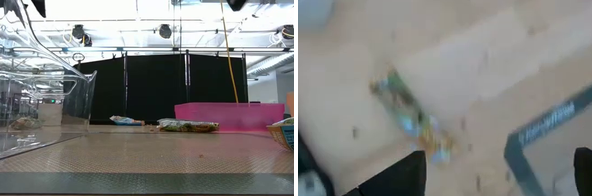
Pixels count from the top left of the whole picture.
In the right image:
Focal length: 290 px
What's the forward offset of the tan-green bar near <410, 118> from the fingertips along the tool axis? Round it. 22 centimeters
sideways move needed to align with the tan-green bar near <410, 118>? Round it. Left 8 centimeters
